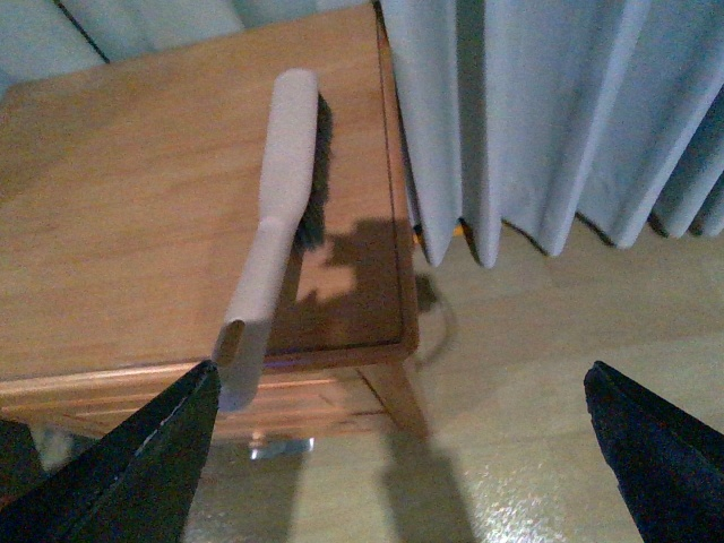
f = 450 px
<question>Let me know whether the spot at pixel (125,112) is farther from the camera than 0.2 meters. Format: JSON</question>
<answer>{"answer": true}</answer>
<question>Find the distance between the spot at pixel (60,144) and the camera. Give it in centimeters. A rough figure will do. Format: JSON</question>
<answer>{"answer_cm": 48}</answer>
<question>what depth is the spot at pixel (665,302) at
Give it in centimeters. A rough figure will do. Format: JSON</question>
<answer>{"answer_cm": 78}</answer>
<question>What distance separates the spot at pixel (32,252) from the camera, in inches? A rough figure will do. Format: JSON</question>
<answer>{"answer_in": 16}</answer>
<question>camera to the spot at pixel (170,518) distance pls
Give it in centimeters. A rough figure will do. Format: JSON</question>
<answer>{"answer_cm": 8}</answer>
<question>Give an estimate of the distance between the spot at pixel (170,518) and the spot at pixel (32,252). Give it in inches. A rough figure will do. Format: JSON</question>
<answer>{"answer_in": 16}</answer>
